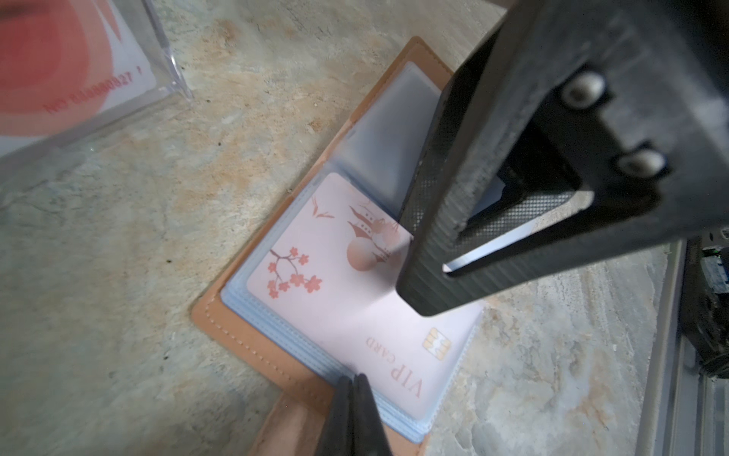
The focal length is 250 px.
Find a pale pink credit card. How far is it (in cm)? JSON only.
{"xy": [325, 276], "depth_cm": 10.0}
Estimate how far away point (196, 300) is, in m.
0.085
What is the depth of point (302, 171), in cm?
11.5
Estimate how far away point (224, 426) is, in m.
0.078
